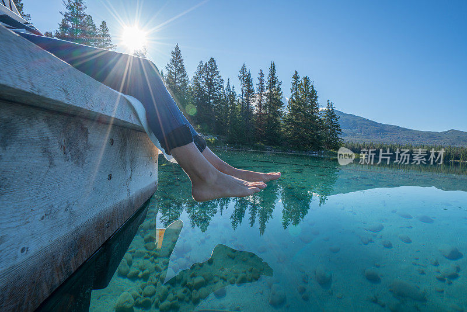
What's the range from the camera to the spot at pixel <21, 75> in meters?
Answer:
1.47 metres
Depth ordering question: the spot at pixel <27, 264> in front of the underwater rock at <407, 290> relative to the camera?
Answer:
Yep
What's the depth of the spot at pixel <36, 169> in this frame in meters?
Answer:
1.83 metres
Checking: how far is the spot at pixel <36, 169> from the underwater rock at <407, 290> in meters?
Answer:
3.61 metres
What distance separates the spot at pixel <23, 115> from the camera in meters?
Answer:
1.74 metres
